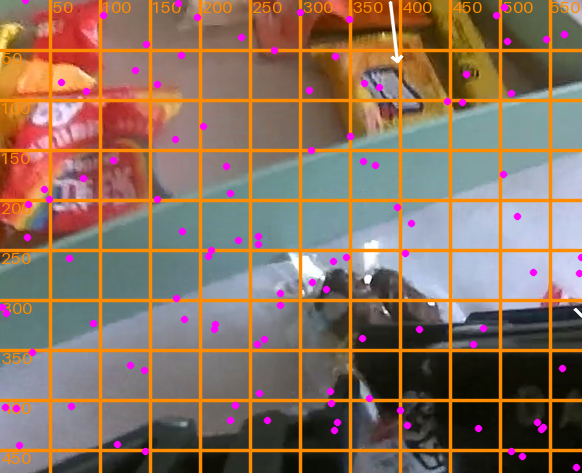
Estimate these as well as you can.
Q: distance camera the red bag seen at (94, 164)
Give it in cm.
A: approximately 23.3 cm
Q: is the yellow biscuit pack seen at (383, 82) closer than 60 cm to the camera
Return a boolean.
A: true
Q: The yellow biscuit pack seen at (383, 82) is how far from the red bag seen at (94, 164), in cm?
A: approximately 14.4 cm
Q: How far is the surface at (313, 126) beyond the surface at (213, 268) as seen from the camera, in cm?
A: approximately 5.7 cm
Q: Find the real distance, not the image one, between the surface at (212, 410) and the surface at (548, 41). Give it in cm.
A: approximately 26.8 cm
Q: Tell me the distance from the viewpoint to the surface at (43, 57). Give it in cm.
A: approximately 28.2 cm
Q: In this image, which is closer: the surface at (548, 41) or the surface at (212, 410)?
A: the surface at (212, 410)
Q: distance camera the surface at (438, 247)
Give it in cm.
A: approximately 24.2 cm
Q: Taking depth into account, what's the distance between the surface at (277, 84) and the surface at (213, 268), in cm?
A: approximately 12.2 cm
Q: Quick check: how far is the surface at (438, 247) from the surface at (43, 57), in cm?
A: approximately 23.9 cm
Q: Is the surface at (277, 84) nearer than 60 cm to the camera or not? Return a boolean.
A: true
